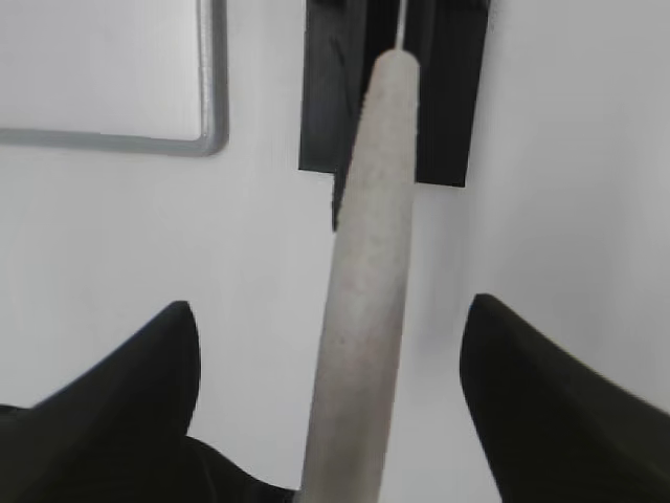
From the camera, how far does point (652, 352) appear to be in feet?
0.82

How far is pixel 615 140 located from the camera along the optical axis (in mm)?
227

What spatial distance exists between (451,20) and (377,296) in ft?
0.50

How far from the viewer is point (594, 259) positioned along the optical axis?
0.24 m

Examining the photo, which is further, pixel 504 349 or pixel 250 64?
pixel 250 64

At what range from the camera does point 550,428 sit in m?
0.08

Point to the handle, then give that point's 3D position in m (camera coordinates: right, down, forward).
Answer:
(365,261), at (0.006, 0.006, 0.104)

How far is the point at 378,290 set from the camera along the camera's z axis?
0.347ft

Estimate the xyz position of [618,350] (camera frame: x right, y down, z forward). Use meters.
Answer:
(0.137, 0.058, 0.252)

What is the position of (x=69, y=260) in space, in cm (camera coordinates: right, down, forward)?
(-14.1, 1.5, 27.2)

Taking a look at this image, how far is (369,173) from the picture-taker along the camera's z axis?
0.334ft

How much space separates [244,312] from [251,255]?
32 millimetres

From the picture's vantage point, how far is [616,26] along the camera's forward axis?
0.21 m

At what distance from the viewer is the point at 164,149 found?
0.802 feet

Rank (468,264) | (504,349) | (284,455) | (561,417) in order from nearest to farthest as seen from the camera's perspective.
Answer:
(561,417), (504,349), (468,264), (284,455)

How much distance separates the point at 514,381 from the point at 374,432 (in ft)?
0.11

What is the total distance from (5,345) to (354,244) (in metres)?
0.27
